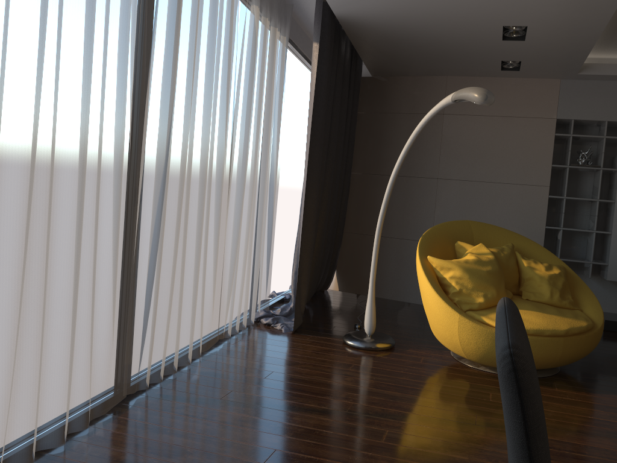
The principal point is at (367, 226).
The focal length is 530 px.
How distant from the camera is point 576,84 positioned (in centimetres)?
539

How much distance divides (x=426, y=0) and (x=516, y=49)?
1.28 metres

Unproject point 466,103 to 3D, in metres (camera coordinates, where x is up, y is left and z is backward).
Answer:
(1.30, -1.07, -5.66)

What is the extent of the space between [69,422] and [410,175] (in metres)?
4.26

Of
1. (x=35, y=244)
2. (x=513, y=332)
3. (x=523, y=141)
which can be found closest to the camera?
(x=513, y=332)

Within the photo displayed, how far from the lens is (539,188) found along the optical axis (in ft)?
18.1

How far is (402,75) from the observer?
5868mm

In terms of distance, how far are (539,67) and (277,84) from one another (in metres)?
2.51

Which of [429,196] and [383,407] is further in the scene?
[429,196]

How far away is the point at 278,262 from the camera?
5.19 metres

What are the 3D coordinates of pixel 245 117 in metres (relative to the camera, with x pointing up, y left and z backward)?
(0.77, 0.86, -3.75)

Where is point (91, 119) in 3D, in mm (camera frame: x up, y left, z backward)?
(444, 1142, -2198)

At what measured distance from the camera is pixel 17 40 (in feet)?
5.89

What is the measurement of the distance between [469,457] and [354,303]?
3.29 meters

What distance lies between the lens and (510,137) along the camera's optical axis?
556 cm

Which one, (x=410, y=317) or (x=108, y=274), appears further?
(x=410, y=317)

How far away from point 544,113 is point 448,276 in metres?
2.66

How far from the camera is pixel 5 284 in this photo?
182 centimetres

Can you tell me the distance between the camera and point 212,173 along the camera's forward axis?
3.39 metres

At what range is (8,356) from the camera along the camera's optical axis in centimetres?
183

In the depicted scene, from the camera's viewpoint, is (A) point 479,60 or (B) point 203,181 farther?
(A) point 479,60

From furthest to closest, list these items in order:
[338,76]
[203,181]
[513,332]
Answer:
[338,76] > [203,181] > [513,332]

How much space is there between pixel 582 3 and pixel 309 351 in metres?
2.98
